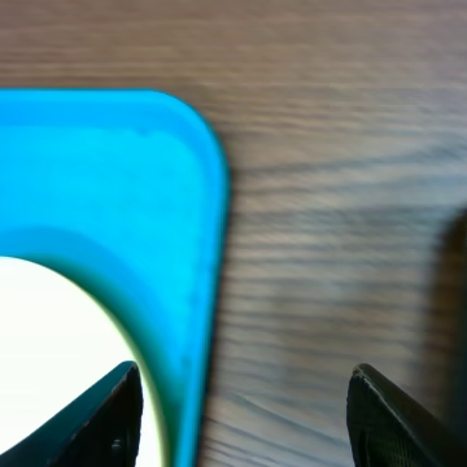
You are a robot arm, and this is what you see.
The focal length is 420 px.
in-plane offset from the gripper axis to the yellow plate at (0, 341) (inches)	left 5 and down 3
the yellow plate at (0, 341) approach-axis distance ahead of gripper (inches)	4
